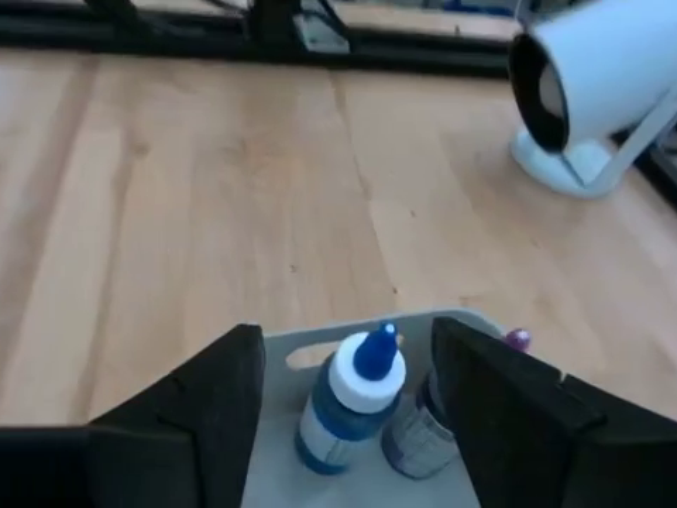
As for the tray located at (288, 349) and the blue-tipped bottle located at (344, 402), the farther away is the tray.
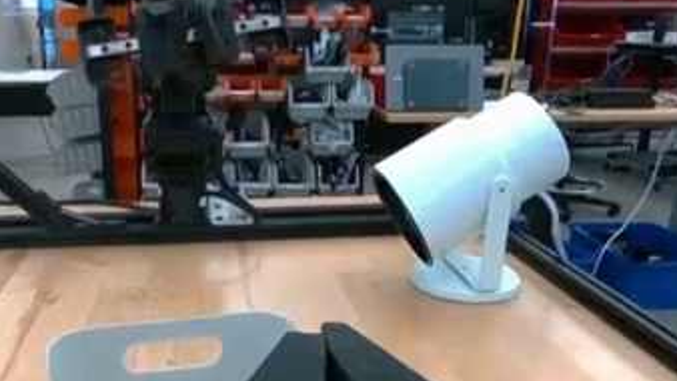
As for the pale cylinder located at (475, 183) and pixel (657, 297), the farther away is pixel (657, 297).
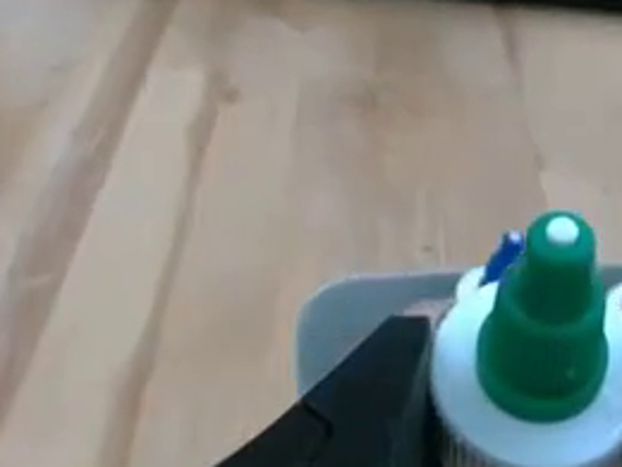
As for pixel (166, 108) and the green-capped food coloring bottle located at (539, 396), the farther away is pixel (166, 108).
